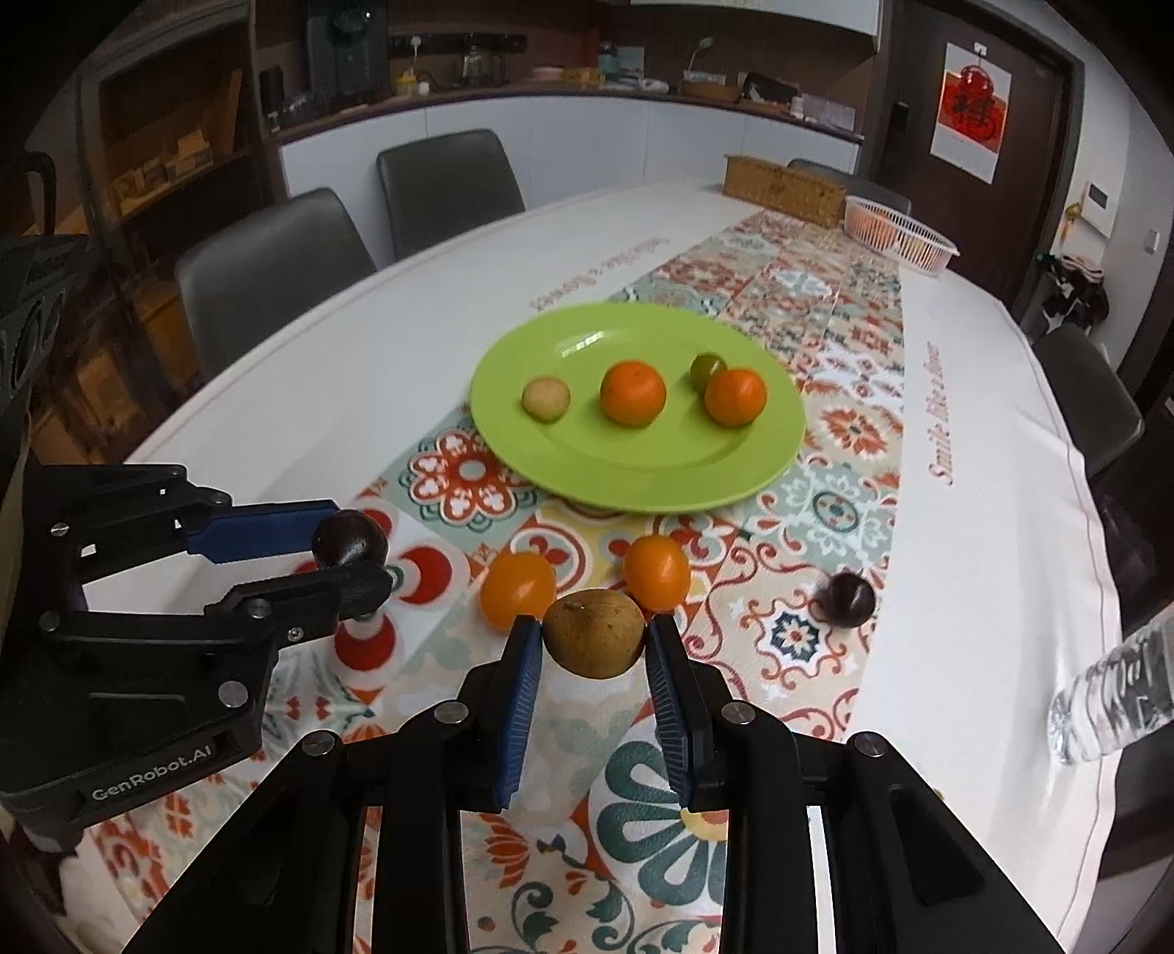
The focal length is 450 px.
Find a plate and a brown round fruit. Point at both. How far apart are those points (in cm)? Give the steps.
Plate: at (674, 465), depth ~ 25.9 cm
Brown round fruit: at (593, 630), depth ~ 10.8 cm
Offset in the image plane ~ 7.1 cm
Depth offset = 25.9 - 10.8 = 15.1 cm
Distance = sqrt(offset in the image plane**2 + depth offset**2) = sqrt(7.1**2 + 15.1**2) = 16.7 cm
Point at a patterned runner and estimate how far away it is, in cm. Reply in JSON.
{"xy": [596, 859], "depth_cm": 13.8}
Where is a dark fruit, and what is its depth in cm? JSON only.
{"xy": [348, 534], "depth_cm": 12.8}
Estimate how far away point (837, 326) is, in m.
0.404
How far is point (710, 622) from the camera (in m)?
0.205
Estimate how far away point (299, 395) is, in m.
0.314
